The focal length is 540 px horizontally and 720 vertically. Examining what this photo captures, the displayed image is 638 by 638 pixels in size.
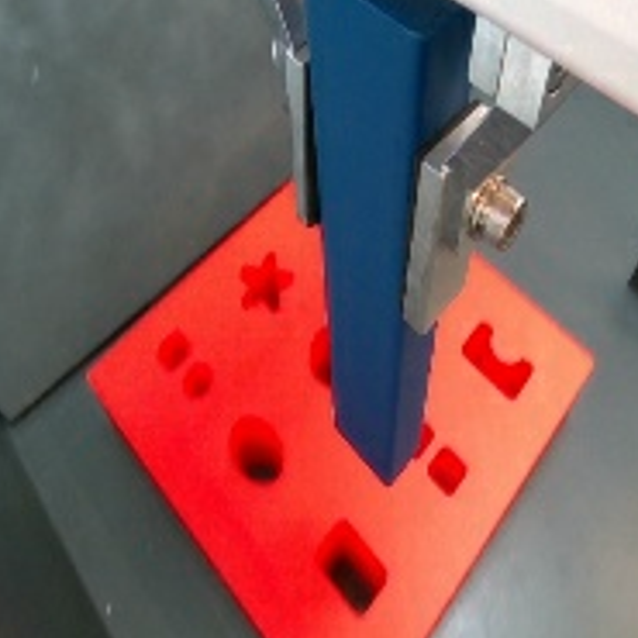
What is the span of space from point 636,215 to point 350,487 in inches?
12.81

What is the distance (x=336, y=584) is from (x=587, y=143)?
1.251ft

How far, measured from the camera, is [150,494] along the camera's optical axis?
1.173ft

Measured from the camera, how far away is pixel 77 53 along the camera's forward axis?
0.392m

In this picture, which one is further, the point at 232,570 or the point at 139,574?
the point at 139,574

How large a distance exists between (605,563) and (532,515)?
0.048 metres

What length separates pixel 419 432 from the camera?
21.5 cm

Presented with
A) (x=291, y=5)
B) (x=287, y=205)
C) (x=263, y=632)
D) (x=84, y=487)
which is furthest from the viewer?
(x=287, y=205)

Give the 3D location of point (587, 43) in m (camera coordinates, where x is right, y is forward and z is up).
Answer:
(0.036, 0.071, 0.028)

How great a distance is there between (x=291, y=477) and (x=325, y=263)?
16.2 centimetres

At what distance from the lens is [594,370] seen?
387 millimetres

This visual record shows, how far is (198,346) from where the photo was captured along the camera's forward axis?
13.74 inches

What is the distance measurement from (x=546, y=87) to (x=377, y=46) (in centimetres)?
3.3

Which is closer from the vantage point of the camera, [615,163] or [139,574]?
[139,574]

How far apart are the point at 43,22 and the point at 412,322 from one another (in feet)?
1.154

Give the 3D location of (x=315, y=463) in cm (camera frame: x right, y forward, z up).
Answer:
(-0.2, 31.1, -6.3)

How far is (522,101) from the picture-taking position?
103mm

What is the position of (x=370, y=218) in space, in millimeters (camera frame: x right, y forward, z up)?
(13, 138, 19)

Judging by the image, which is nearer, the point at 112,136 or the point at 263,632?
the point at 263,632

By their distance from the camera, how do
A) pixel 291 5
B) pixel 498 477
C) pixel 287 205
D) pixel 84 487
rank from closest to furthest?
pixel 291 5, pixel 498 477, pixel 84 487, pixel 287 205

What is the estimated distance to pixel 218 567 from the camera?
0.287 metres

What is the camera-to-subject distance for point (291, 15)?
132mm

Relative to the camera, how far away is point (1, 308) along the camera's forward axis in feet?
1.230
